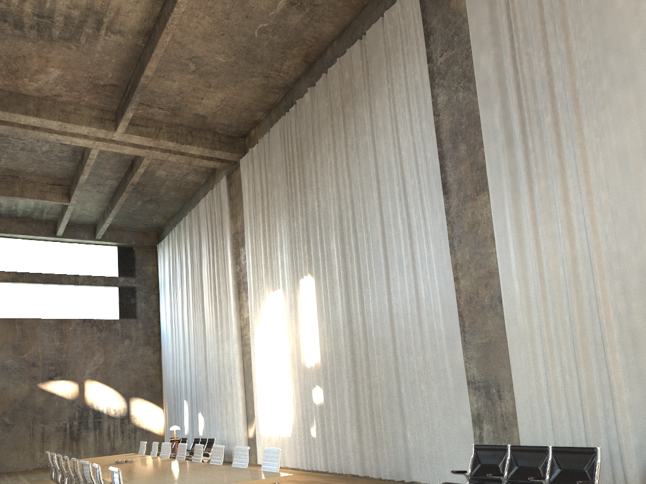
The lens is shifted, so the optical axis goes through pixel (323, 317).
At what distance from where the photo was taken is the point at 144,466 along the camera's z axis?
8999 millimetres

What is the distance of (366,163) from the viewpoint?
1080 centimetres

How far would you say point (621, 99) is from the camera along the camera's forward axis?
6505 mm

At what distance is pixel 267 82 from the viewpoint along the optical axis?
13530 millimetres

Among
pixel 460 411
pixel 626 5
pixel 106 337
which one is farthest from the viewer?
pixel 106 337

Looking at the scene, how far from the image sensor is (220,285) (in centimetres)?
1732

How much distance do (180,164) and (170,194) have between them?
8.35 feet

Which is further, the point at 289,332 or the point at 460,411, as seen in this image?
the point at 289,332

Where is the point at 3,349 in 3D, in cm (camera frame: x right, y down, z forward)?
(-1171, 119, 2032)

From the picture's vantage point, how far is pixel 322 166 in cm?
1220

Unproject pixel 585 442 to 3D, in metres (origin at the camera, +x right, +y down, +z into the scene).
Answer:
(3.26, 1.57, 6.89)

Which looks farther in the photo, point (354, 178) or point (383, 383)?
point (354, 178)

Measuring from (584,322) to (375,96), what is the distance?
6098mm

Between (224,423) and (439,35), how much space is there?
11805 mm

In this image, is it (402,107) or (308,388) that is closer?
(402,107)

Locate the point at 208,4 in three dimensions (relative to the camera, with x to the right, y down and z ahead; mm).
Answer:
(-2227, -6078, 10784)

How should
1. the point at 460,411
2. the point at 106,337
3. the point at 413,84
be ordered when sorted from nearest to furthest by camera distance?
the point at 460,411
the point at 413,84
the point at 106,337

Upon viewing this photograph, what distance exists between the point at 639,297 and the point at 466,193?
3.32 metres

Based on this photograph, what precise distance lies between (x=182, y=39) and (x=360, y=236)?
5.72 meters

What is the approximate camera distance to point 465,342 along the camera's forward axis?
8.78 metres

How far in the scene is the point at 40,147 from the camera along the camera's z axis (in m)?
15.7

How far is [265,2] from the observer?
35.6 ft

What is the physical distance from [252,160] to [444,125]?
24.0ft
